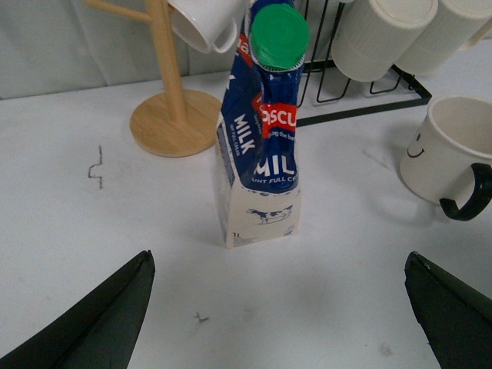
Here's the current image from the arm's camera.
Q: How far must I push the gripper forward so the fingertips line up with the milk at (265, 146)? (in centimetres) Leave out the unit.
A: 9.8
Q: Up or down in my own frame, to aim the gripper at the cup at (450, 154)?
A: down
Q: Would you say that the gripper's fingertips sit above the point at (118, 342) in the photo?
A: yes
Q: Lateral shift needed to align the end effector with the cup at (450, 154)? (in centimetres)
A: 18.2 to the right
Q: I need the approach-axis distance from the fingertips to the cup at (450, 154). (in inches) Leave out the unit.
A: 7.3
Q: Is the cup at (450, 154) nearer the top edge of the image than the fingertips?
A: yes
